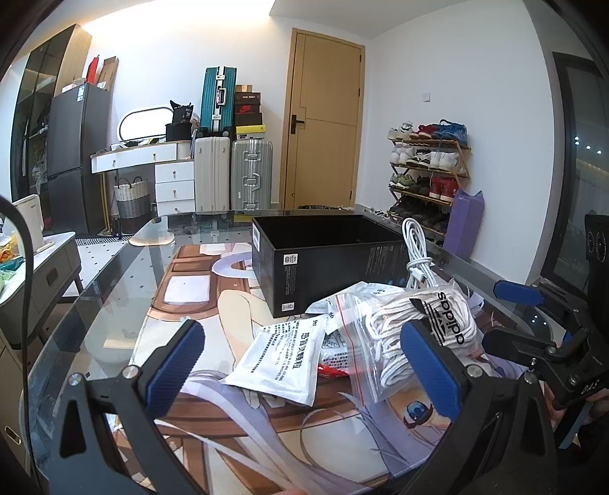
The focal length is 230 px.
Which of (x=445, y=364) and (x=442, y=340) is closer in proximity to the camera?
(x=445, y=364)

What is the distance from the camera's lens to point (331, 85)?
2128 mm

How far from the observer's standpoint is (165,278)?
27.3 centimetres

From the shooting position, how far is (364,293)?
0.193m

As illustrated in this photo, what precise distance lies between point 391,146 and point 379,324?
240.0cm

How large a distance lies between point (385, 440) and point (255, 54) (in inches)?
108.32

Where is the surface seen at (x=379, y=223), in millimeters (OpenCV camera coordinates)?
(110, -43, 324)

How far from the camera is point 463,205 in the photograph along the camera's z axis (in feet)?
3.879

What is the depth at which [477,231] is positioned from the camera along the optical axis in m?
1.299

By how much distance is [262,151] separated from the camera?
1.763m

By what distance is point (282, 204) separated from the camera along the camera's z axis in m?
2.554

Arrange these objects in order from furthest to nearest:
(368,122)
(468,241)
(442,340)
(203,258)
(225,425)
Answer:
(368,122)
(468,241)
(203,258)
(442,340)
(225,425)

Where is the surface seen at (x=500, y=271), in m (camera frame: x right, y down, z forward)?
(1.325, 0.124, 1.153)

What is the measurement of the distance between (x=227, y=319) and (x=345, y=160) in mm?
2690

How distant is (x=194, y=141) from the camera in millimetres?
1583

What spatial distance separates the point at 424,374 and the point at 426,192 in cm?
175.4

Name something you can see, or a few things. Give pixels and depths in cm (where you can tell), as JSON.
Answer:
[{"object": "glass counter", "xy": [114, 274]}, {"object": "open black box", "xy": [324, 259], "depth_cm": 22.2}]

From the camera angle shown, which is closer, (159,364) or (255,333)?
(159,364)
